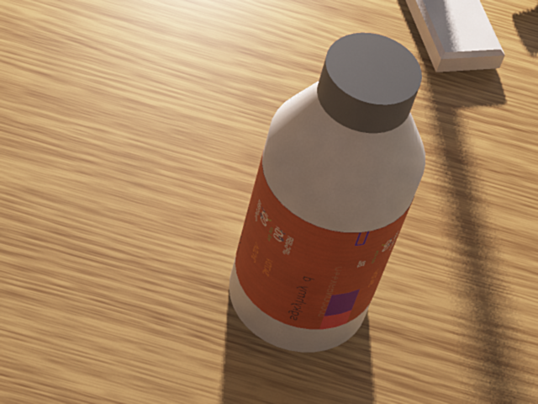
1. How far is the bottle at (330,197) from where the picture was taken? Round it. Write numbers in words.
forty-three centimetres
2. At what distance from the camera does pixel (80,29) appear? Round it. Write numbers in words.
fifty-eight centimetres
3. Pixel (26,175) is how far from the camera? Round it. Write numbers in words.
fifty-three centimetres
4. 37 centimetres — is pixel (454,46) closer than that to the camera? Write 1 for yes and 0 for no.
0
